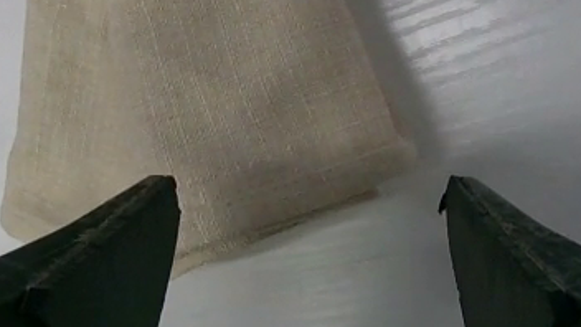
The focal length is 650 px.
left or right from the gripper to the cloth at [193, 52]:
left
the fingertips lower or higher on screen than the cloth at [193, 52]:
lower
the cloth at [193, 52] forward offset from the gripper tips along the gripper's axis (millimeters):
55
